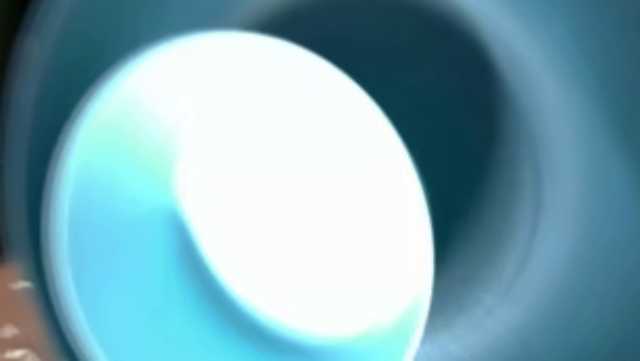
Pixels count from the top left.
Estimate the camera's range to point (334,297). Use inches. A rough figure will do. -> Estimated at 9 inches.
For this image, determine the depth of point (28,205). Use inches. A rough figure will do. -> Roughly 9 inches.
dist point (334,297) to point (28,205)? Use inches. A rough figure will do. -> ~4 inches
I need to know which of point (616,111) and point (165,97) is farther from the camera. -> point (165,97)
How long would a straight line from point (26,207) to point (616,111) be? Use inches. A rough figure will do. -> About 7 inches, straight-line.
